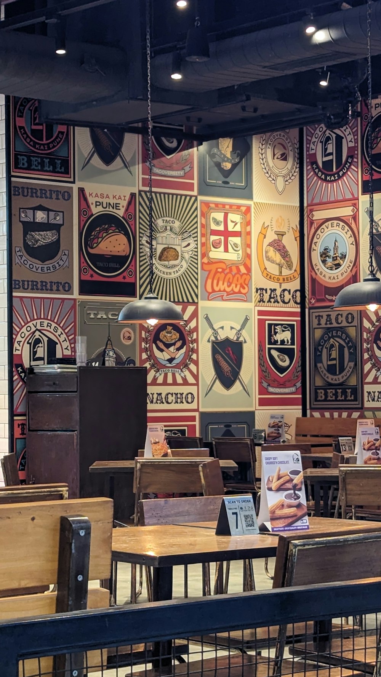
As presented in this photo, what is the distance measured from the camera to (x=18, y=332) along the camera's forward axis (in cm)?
918

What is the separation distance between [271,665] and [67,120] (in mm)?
7240

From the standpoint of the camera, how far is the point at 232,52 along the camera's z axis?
7531mm

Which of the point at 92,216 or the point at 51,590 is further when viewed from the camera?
the point at 92,216

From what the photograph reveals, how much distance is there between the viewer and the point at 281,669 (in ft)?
9.11

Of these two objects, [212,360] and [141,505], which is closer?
[141,505]

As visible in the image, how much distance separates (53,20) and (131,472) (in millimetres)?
3381

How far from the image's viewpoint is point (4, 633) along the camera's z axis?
1.40 m

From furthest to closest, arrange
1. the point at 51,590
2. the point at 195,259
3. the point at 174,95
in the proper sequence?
the point at 195,259 → the point at 174,95 → the point at 51,590

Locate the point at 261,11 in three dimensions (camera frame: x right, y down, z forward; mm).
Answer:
(562, -2569, 7816)

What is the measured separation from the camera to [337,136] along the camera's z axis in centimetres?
1093

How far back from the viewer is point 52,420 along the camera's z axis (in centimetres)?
875

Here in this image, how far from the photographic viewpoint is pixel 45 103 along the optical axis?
367 inches

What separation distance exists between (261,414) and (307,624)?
6634 millimetres

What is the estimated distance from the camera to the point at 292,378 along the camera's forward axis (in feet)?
36.5

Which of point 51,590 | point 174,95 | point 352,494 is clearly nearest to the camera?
point 51,590

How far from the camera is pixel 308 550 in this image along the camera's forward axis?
257 cm

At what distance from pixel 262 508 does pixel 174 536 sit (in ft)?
1.20

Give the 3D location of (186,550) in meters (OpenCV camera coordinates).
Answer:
(-0.01, 0.72, 3.37)

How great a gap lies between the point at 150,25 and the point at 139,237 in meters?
2.41

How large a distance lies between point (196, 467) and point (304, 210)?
254 inches

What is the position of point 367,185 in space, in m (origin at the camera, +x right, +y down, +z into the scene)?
(1.90, -1.65, 10.68)

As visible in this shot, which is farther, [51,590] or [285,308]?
[285,308]
